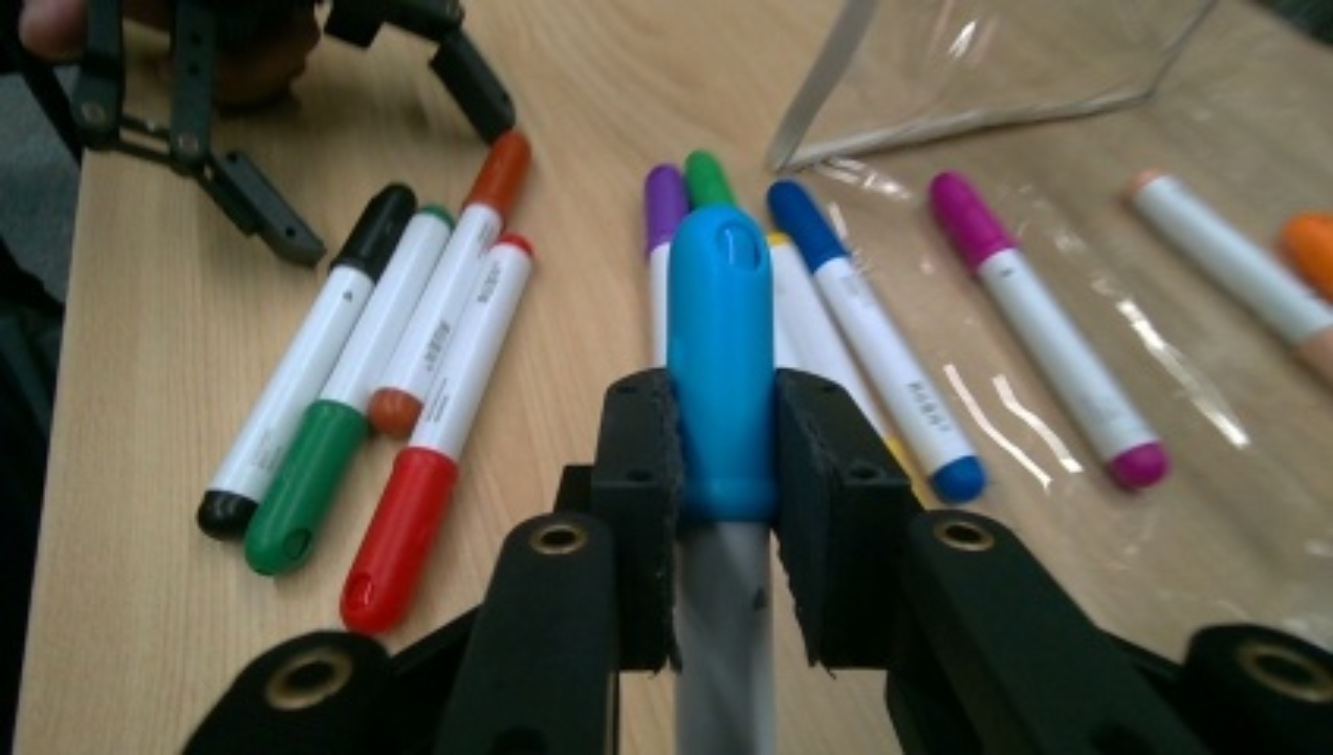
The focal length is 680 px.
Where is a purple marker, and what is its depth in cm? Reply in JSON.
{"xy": [1123, 438], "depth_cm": 20.0}
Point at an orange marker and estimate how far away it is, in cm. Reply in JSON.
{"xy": [419, 353], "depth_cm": 20.4}
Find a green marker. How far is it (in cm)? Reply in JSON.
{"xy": [334, 426], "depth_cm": 18.7}
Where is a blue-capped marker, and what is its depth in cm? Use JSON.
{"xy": [919, 407], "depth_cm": 20.0}
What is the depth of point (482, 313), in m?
0.213
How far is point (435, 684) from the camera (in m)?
0.065
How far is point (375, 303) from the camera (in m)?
0.215
